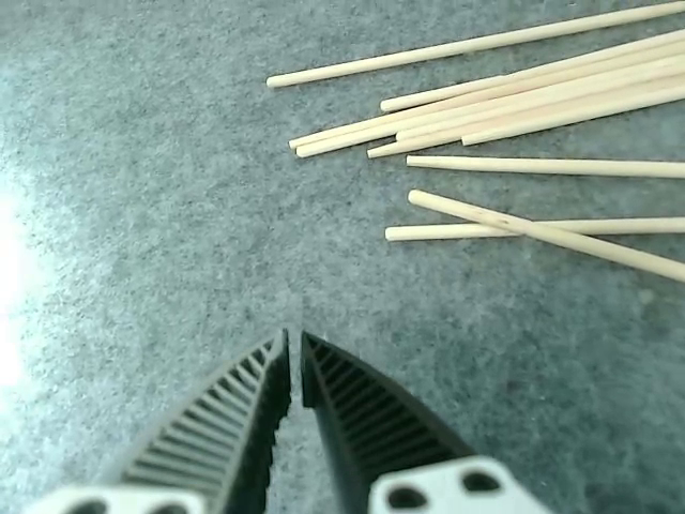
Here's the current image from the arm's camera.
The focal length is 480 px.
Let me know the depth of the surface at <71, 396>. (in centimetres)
roughly 20.2 centimetres
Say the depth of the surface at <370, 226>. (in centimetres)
roughly 20.2 centimetres
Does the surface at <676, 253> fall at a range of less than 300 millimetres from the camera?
yes
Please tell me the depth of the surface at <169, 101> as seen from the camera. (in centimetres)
roughly 27.4 centimetres
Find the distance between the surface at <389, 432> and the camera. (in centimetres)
roughly 9.0 centimetres
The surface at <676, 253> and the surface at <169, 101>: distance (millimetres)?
roughly 253 millimetres
